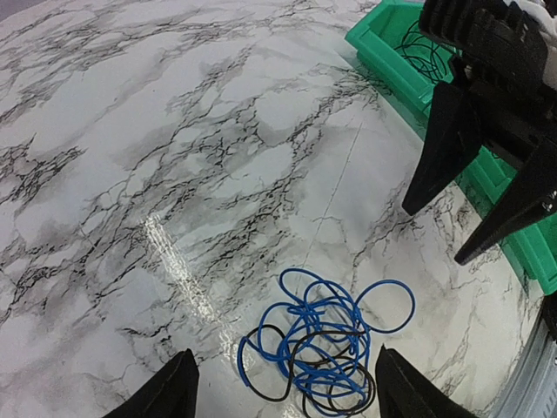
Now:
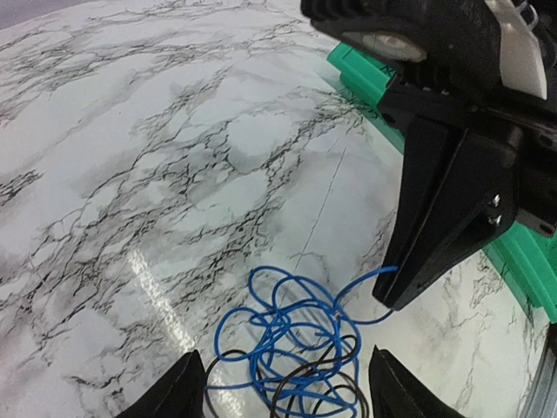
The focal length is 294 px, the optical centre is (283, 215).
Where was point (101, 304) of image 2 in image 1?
[150, 263]
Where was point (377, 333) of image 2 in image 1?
[386, 289]
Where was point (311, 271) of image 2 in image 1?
[330, 232]
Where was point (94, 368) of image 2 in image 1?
[145, 320]
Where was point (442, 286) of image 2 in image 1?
[445, 252]
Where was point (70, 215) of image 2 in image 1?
[115, 186]
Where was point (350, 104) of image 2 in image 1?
[366, 81]
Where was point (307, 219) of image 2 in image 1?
[328, 187]
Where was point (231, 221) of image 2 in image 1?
[262, 189]
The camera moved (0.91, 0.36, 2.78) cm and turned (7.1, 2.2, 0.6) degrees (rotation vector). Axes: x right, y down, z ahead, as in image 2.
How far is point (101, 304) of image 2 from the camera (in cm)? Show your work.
In image 1: (150, 263)
Lens distortion: too large to triangulate
Depth by eye: about 13.2 cm
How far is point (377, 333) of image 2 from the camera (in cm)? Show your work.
In image 1: (386, 289)
Lens distortion: too large to triangulate
Depth by eye: about 16.9 cm
